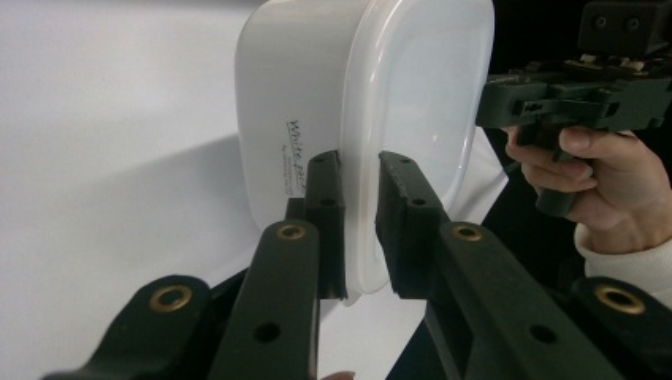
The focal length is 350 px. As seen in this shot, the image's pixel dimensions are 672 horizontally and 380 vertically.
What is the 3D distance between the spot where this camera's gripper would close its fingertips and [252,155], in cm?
7.0

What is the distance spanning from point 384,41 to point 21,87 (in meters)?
0.15

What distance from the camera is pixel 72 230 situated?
0.13m

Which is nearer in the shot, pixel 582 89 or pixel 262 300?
pixel 262 300

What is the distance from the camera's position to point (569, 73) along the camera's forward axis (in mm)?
224

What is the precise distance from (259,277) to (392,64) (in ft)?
0.26

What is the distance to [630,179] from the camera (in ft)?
0.75

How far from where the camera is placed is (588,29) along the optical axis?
0.23 metres

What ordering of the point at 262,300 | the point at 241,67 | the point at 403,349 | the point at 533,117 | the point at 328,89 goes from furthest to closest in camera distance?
the point at 403,349 > the point at 533,117 > the point at 241,67 > the point at 328,89 > the point at 262,300

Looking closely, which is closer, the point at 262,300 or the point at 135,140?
the point at 262,300

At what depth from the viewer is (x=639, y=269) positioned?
0.26 meters

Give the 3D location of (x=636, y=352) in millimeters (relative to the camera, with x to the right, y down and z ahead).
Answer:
(43, 23, 49)

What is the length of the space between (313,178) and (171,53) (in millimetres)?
147

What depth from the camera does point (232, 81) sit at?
0.706 ft

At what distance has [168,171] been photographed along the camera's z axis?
6.63 inches

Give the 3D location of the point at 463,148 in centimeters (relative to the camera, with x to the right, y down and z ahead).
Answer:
(7.5, -2.5, 20.3)

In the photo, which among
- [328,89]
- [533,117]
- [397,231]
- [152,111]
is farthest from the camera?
[533,117]

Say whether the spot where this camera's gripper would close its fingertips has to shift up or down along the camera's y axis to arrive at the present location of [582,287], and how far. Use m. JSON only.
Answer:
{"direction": "down", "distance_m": 0.022}

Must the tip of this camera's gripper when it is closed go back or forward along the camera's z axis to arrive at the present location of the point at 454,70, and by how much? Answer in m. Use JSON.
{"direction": "forward", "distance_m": 0.063}

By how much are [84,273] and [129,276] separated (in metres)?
0.02

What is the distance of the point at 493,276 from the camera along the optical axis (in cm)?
6.3

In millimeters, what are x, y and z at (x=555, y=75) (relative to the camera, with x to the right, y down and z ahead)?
(140, -74, 219)

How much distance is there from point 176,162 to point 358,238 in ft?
0.35

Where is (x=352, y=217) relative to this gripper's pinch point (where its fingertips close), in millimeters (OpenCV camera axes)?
(1, 14, 9)

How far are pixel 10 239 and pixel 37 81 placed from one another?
0.220 ft

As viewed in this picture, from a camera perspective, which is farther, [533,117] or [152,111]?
[533,117]

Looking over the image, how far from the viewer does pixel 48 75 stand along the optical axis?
146mm
